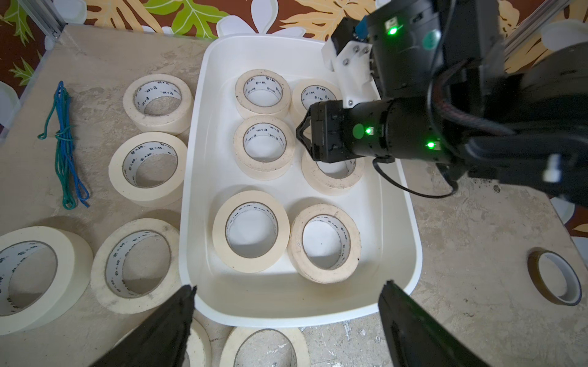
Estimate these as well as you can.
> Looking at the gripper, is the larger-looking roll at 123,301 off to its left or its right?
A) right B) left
B
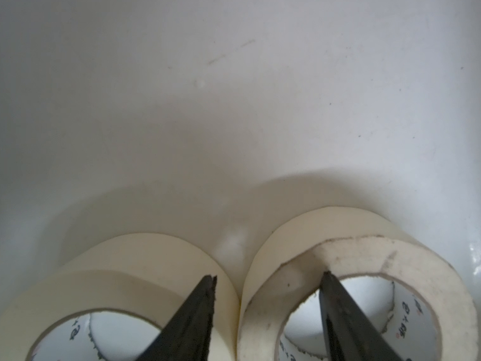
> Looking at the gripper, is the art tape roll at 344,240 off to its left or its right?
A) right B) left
A
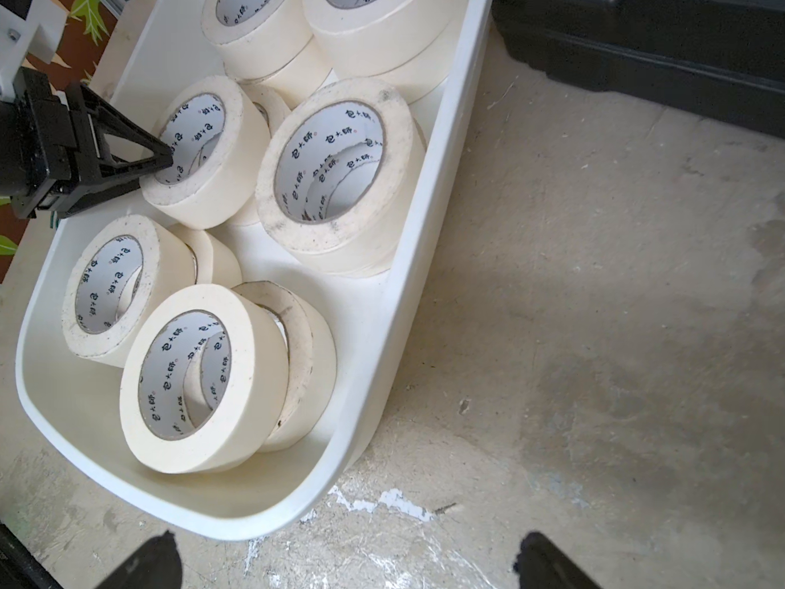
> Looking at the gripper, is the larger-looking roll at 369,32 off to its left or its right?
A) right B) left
A
